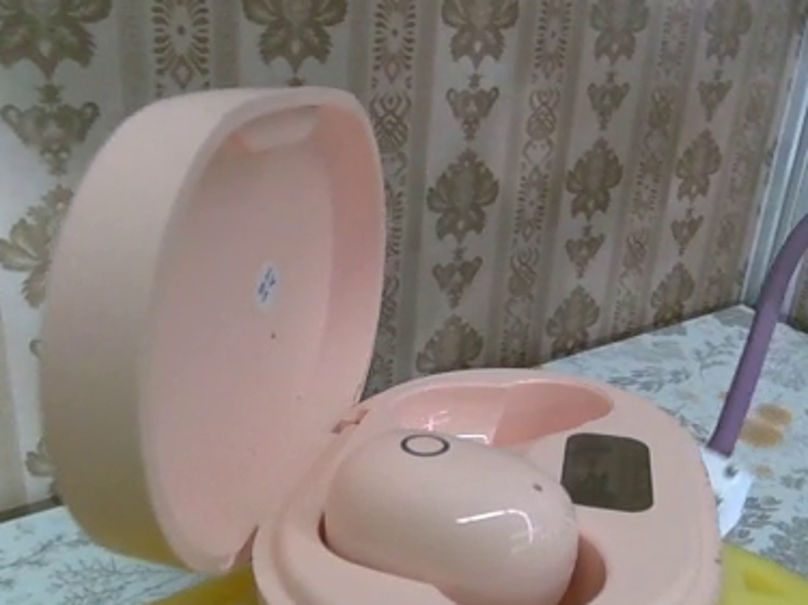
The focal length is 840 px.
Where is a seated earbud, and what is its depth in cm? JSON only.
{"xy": [436, 509], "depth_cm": 6.4}
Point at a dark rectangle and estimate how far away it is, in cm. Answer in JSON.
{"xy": [608, 472], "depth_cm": 8.0}
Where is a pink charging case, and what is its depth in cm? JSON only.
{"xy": [220, 265], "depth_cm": 7.7}
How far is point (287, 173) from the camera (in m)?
0.087
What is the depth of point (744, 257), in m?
0.923
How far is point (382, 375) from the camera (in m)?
0.658
